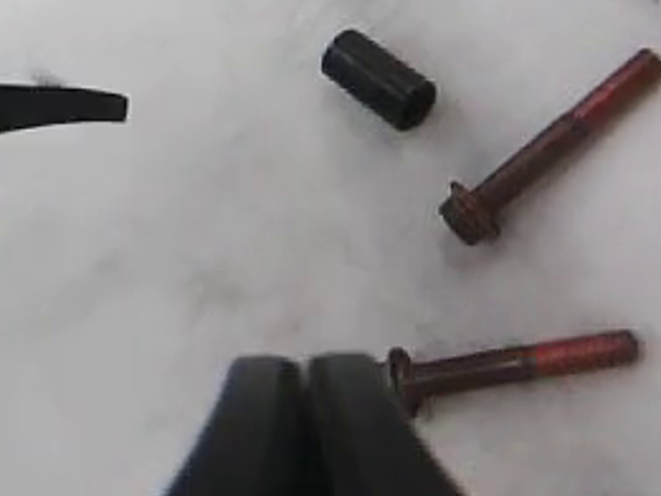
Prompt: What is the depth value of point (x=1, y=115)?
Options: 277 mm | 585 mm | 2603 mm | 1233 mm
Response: 277 mm

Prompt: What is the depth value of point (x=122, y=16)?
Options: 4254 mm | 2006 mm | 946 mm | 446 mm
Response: 446 mm

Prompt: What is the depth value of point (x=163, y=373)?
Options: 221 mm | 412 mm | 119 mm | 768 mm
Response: 412 mm

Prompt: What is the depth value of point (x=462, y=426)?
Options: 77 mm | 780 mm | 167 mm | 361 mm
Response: 361 mm

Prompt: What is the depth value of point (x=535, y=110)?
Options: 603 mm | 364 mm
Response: 364 mm

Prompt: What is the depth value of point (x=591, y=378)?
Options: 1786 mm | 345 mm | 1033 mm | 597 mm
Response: 345 mm

